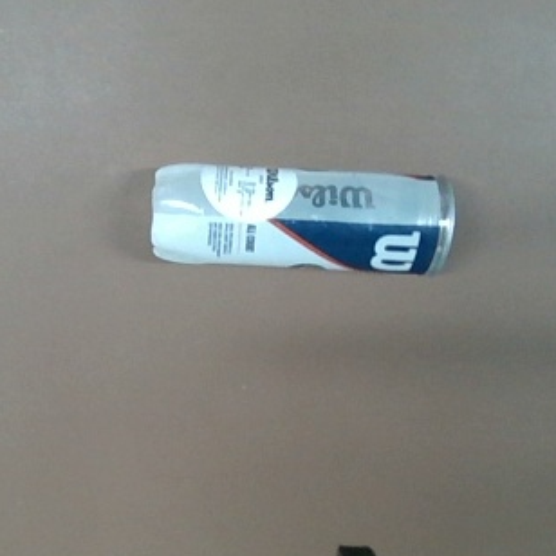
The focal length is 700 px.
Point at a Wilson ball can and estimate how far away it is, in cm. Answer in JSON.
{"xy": [300, 221], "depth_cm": 49.9}
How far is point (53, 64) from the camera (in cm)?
55.1
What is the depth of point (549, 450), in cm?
60.9
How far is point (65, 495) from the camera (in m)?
0.644
